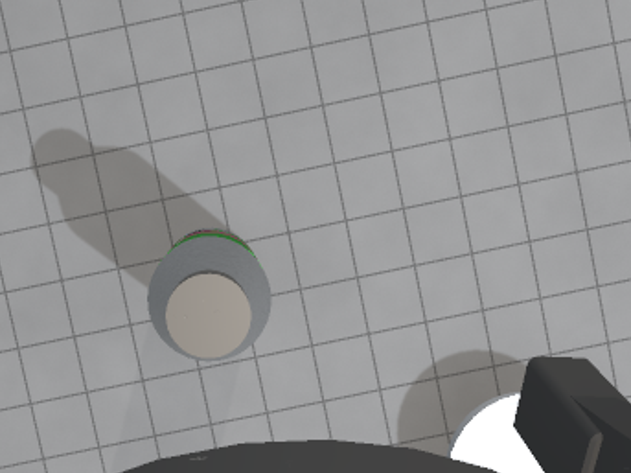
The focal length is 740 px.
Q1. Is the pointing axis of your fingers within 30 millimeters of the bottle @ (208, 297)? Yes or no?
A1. No

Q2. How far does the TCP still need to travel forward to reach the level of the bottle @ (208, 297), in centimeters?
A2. That'd be 13.8 centimeters.

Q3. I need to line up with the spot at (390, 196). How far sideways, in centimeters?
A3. It comes to 9.5 centimeters right.

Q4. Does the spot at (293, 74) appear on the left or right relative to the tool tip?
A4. Right.

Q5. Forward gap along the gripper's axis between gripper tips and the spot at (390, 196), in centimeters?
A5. The spot at (390, 196): 26.7 centimeters.

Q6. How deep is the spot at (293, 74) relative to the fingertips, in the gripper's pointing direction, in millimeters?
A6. About 287 millimeters along the axis.

